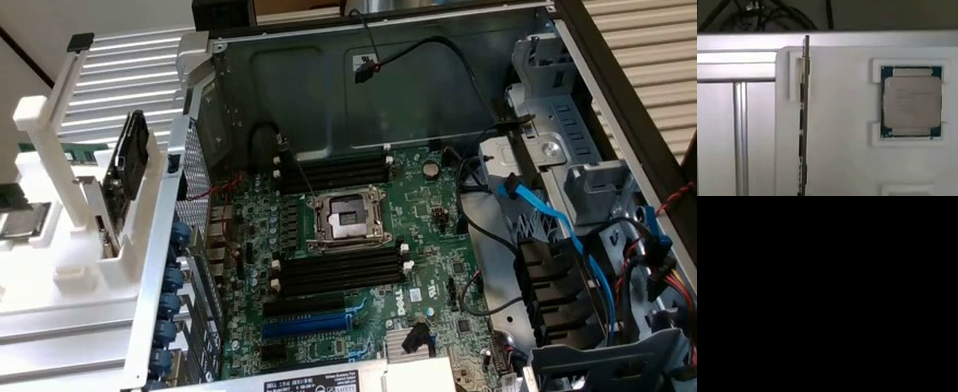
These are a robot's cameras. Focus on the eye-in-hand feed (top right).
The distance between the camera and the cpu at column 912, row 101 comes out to 27 centimetres.
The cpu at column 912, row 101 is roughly 4 centimetres across.
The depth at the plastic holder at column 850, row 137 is 28 centimetres.
